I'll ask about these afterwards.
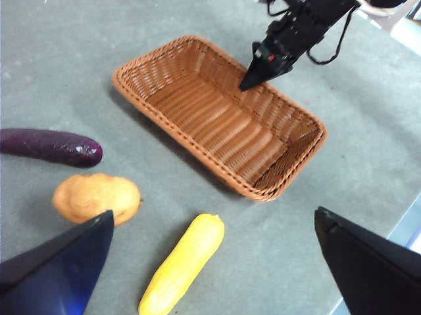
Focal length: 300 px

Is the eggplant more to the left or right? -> left
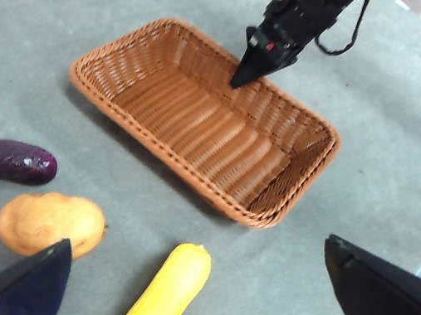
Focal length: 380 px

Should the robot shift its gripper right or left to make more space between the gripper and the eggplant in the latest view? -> right
